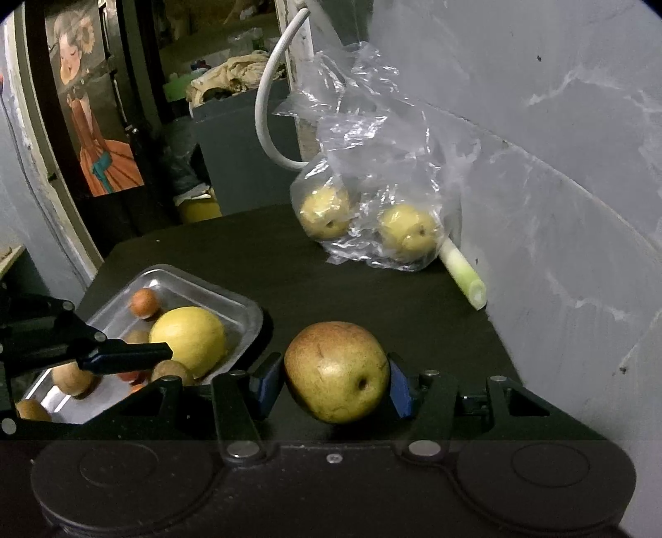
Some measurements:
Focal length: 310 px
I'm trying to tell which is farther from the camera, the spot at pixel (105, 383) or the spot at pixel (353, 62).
the spot at pixel (353, 62)

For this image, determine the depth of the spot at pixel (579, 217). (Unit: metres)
0.120 m

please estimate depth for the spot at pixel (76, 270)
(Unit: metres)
0.711 m

